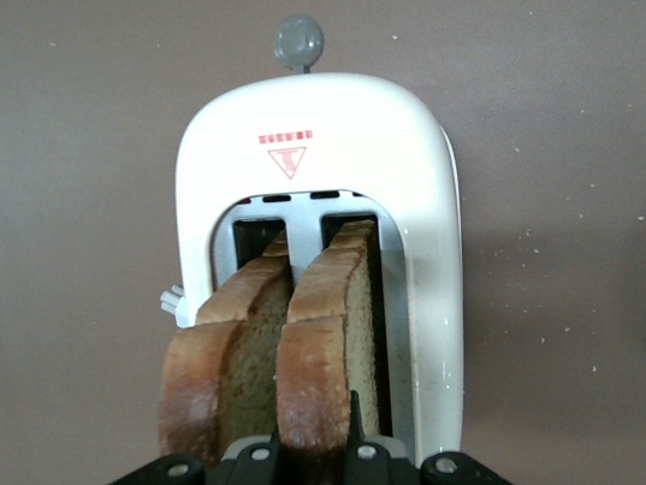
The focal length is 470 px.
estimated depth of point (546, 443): 35.2 centimeters
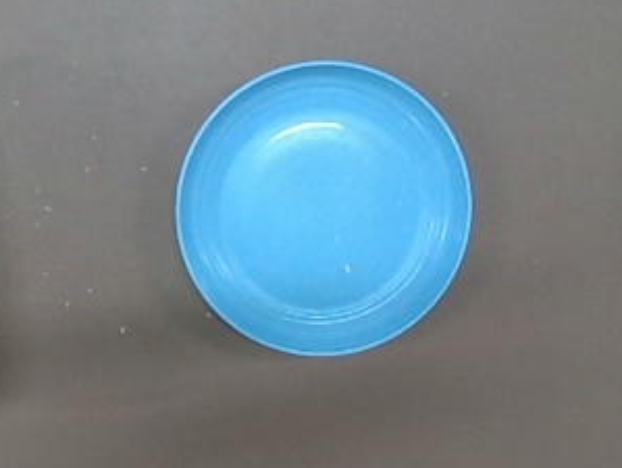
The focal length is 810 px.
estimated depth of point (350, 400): 58.9 centimeters
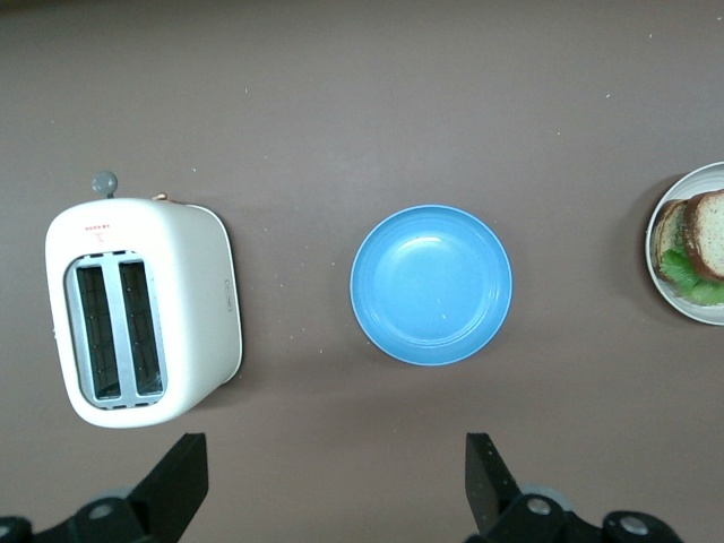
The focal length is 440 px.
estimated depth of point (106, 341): 43.8 centimeters
